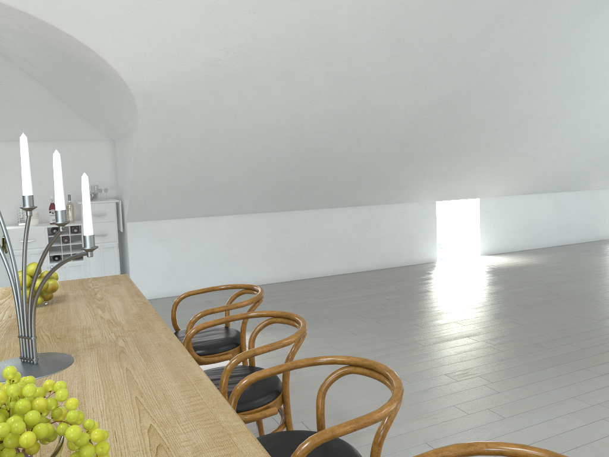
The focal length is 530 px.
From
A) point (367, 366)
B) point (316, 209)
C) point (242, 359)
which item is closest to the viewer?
point (367, 366)

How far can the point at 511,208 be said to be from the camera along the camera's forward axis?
333 inches

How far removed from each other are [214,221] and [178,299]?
3.25 metres

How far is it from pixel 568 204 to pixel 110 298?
845cm

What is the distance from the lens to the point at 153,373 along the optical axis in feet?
5.26

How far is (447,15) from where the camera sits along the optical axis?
4657mm

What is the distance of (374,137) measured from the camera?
5.93 metres

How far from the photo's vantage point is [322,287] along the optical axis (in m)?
6.39

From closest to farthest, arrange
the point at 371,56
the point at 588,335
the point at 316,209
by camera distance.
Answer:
the point at 588,335 < the point at 371,56 < the point at 316,209

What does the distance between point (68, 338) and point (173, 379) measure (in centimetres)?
68

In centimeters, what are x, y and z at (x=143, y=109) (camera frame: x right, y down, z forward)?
(-140, -89, 456)

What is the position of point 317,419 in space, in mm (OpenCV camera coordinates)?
(46, 739, 1887)

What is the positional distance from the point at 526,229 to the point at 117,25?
7.14 metres

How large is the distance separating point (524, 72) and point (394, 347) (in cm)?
345

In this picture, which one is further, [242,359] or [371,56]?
[371,56]

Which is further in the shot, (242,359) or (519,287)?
(519,287)

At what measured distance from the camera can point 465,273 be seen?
22.7 ft

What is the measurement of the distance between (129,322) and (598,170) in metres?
8.54

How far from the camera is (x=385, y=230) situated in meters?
7.45

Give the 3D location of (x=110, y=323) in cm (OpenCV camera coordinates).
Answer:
(-80, 46, 219)

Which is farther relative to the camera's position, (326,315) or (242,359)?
(326,315)

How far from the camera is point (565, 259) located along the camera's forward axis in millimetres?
7646

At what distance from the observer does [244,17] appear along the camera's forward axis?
405 centimetres
